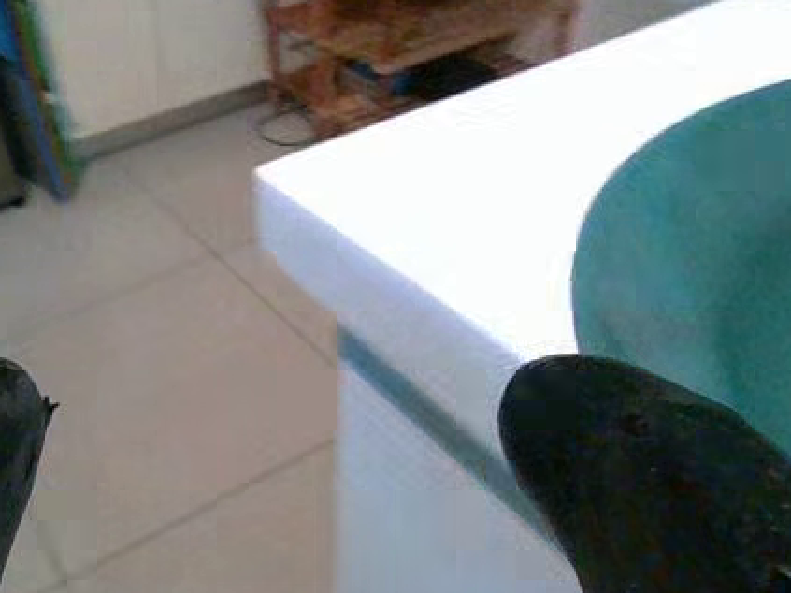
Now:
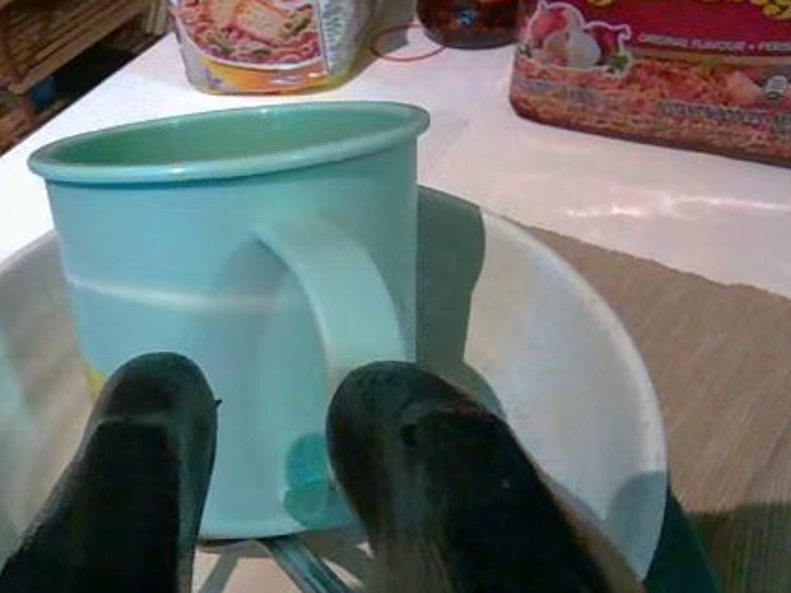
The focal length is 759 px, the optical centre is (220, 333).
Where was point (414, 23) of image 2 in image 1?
out of view
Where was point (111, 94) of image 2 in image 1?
out of view
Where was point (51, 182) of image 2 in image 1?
out of view
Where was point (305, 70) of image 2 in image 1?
out of view
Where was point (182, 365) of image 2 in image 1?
on the gripper
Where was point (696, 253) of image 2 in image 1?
out of view
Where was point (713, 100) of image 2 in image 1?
out of view
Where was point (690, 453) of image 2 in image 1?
out of view
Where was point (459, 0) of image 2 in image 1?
out of view
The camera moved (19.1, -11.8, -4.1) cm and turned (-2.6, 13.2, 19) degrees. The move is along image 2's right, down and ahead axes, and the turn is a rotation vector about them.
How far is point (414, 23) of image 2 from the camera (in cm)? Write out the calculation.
In image 1: out of view, so can't triangulate
Depth ≈ 40.6 cm
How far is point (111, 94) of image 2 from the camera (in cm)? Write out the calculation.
In image 1: out of view, so can't triangulate
Depth ≈ 41.5 cm
